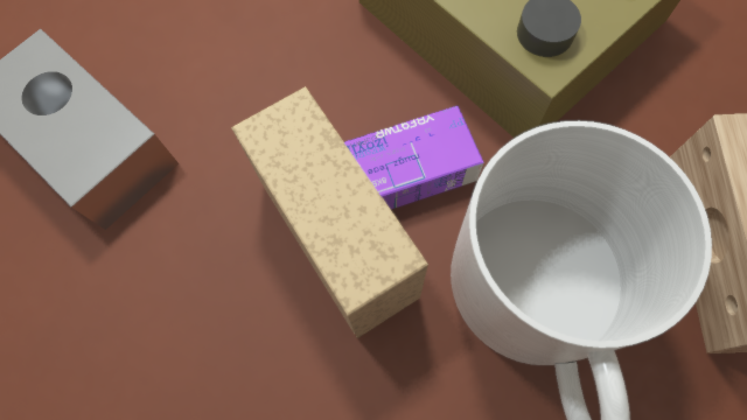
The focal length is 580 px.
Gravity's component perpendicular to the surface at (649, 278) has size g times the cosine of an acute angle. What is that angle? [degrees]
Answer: 89
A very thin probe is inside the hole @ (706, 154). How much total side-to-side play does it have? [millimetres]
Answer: 7
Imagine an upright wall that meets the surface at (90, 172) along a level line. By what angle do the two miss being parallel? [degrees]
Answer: 90
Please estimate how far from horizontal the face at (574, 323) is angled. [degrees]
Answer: 0
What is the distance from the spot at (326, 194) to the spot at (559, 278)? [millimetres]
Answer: 136
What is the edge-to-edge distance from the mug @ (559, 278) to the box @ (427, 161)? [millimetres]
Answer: 17
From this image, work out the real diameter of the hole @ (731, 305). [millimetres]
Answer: 9
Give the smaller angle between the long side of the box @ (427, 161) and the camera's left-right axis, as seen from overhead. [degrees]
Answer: 19
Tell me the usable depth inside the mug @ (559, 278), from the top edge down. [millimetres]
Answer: 83
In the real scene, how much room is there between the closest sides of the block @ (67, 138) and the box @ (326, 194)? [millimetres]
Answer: 52
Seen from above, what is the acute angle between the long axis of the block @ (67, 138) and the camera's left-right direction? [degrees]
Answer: 42
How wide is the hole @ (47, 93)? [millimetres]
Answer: 27
